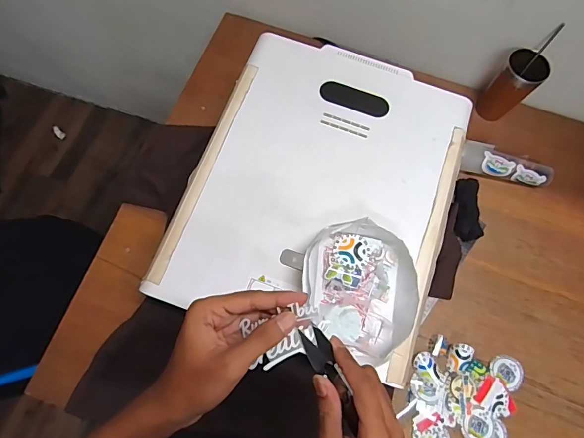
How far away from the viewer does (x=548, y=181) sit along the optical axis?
31.79 inches

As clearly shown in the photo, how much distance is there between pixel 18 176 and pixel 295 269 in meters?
1.56

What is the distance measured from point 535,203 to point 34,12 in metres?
1.86

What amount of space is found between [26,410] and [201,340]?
1.41m

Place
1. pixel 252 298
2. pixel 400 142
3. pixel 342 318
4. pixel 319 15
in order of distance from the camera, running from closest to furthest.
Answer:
pixel 252 298
pixel 342 318
pixel 400 142
pixel 319 15

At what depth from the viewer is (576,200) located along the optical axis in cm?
81.5

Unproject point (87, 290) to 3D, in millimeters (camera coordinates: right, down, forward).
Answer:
(-370, 129, 695)

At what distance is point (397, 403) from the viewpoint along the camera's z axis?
2.209 ft

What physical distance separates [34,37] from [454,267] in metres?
1.84

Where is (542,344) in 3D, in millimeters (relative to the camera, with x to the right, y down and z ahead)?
(463, 231, 712)

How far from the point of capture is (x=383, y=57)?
0.97m

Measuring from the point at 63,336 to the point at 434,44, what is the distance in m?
0.98

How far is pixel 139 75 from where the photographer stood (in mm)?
1686

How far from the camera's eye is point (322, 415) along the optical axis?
12.78 inches

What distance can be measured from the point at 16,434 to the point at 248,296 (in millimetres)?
1445

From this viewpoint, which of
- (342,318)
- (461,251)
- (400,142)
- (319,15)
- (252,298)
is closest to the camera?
(252,298)

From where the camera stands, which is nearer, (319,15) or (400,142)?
(400,142)

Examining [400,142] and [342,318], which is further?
[400,142]

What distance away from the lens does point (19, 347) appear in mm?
1189

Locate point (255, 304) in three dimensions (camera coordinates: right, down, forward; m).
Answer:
(-0.031, 0.074, 0.332)

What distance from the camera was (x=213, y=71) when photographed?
847mm

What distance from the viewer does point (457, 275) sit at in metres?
0.75

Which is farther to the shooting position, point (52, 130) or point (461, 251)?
point (52, 130)
